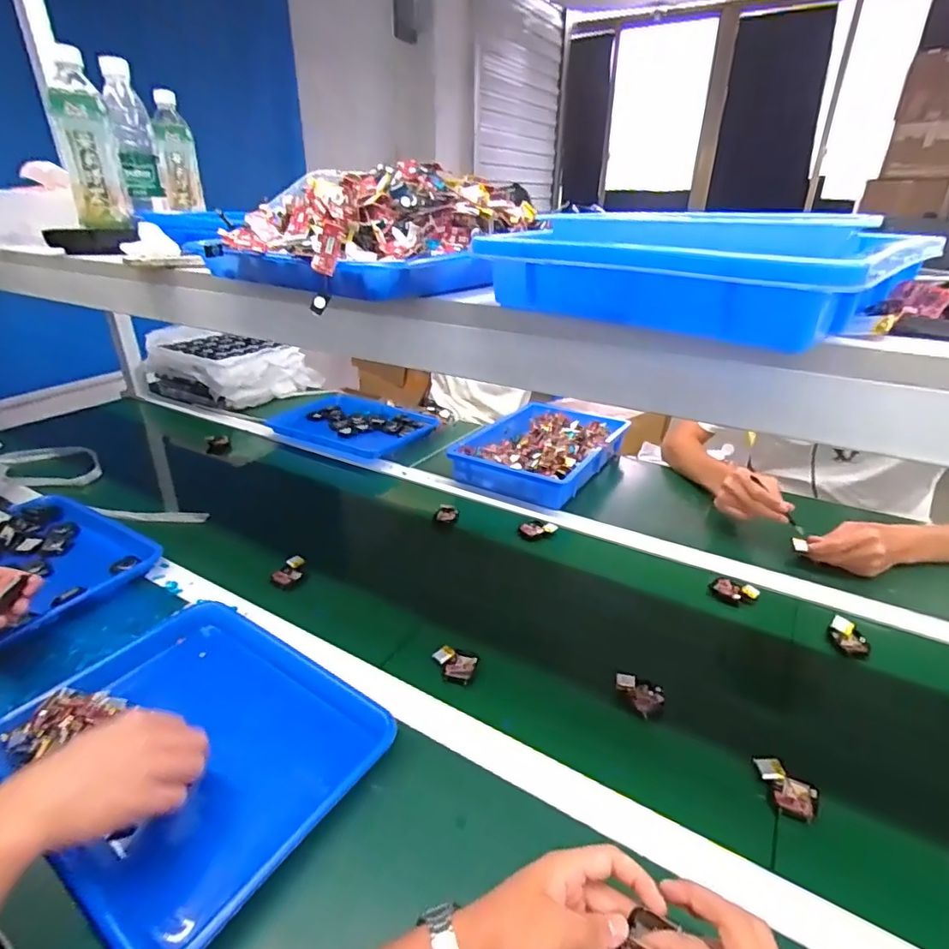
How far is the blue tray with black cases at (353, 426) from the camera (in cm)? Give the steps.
Edges: (267, 421), (438, 425)
Real span ~ 39.9 cm
Span in pixels = sqrt((438 - 267)**2 + (425 - 421)**2) = 171 px
Focal length ~ 550 px
Distance from the camera = focal length * real span / span in pixels = 550 * 39.9 / 171 = 128.3 cm
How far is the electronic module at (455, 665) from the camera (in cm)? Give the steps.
Edges: (431, 657), (476, 671)
Real span ~ 5.5 cm
Span in pixels = sqrt((476 - 431)**2 + (671 - 657)**2) = 47 px
Distance from the camera = focal length * real span / span in pixels = 550 * 5.5 / 47 = 64.4 cm
